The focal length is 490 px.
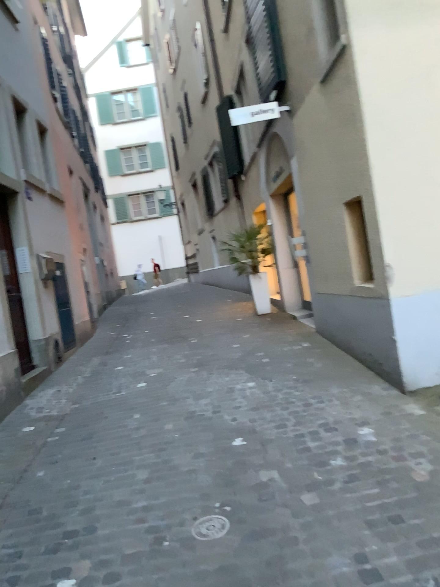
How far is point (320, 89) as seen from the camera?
428 cm

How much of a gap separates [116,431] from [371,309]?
7.35 ft

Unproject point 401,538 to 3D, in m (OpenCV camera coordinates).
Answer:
(0.77, 1.06, 2.05)

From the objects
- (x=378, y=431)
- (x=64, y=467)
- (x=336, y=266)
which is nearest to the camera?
(x=378, y=431)

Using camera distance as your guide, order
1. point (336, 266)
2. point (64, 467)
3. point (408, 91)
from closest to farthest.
point (64, 467)
point (408, 91)
point (336, 266)

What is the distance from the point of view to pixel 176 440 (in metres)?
3.43

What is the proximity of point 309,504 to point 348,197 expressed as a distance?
253 centimetres

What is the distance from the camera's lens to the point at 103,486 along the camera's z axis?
2.91 metres

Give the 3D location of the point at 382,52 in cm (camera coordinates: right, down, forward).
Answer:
(122, -175, 363)

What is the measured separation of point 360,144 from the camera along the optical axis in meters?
3.63

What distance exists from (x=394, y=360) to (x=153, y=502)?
2.04m

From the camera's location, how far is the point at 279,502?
8.09ft

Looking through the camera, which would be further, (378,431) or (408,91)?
(408,91)

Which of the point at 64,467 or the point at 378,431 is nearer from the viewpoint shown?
the point at 378,431

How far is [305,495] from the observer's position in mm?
2488

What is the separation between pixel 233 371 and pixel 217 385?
0.40 m

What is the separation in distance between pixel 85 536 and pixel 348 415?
1873mm

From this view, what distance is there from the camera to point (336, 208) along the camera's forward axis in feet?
14.2

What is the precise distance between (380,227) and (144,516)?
8.33ft

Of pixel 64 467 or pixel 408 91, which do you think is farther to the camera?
pixel 408 91

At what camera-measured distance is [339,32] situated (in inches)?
149

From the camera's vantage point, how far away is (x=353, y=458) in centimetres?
278

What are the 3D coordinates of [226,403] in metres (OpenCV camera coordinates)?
(0.07, 0.96, 4.01)
